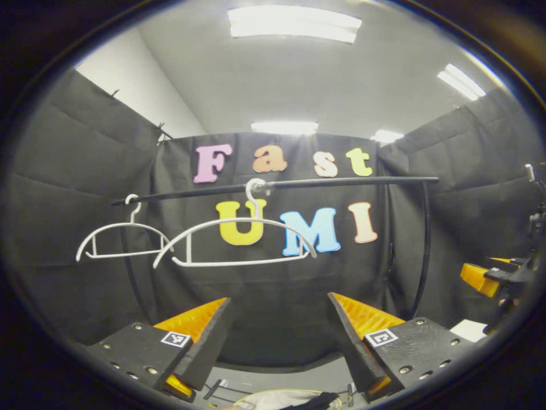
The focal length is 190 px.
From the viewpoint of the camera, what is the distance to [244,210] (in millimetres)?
1164

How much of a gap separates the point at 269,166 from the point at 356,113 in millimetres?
2460

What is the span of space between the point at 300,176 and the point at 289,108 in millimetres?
2278

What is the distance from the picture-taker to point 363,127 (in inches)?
114.25

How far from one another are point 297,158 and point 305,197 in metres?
0.347

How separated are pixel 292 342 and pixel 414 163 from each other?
1.568 meters

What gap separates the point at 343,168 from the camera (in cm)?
116.4

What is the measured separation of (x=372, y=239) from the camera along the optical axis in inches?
43.22

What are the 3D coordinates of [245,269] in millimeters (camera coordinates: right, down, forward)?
(-164, 428, 1005)

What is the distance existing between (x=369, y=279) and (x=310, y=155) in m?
1.088

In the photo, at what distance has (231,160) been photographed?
51.06 inches

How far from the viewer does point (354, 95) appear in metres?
2.135

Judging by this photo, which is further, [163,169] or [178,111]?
[178,111]

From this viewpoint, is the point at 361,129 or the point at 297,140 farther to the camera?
the point at 361,129

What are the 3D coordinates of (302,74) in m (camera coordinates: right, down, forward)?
(0.412, -2.132, 1.945)

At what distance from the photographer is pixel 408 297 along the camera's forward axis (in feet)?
2.511

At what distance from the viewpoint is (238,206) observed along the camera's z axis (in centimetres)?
116.3

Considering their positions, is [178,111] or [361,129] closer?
[178,111]

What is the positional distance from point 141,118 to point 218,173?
0.916 m

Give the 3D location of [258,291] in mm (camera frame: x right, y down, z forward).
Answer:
(-88, 576, 961)

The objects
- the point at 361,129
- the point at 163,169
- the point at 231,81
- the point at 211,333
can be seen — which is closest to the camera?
the point at 211,333

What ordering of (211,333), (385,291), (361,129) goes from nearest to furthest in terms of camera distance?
(211,333), (385,291), (361,129)

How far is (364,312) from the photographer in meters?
0.117
